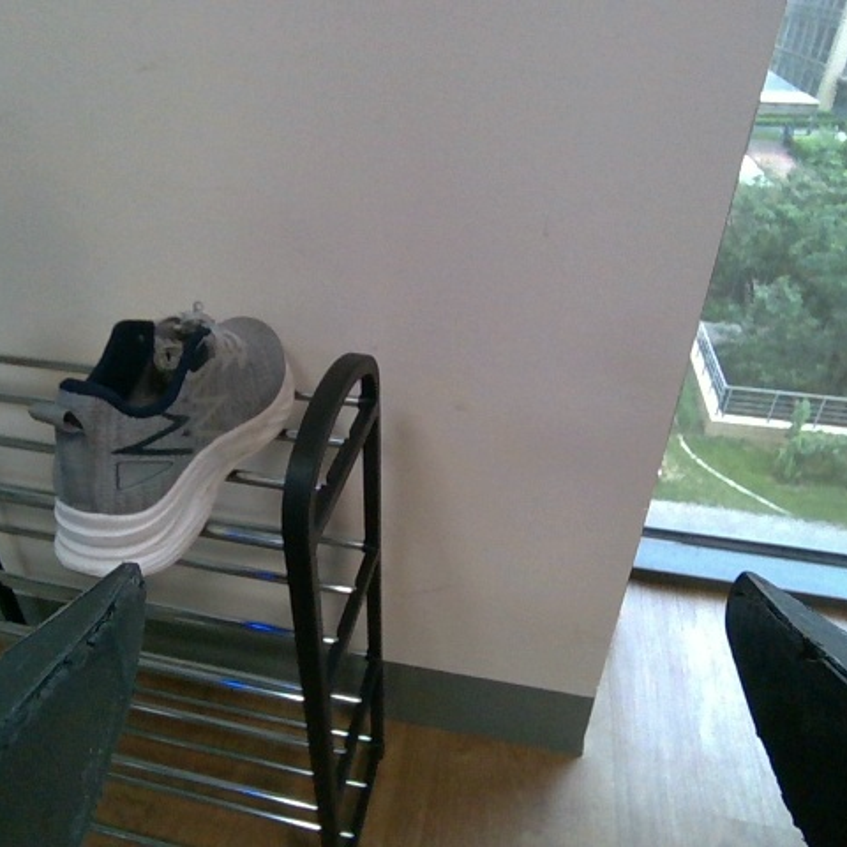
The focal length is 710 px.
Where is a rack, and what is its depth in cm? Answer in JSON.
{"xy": [251, 740], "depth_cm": 89.4}
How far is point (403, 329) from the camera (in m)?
0.553
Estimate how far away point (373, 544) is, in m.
0.653
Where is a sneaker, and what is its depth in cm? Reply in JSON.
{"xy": [186, 396], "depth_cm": 42.4}
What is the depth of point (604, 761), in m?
0.874
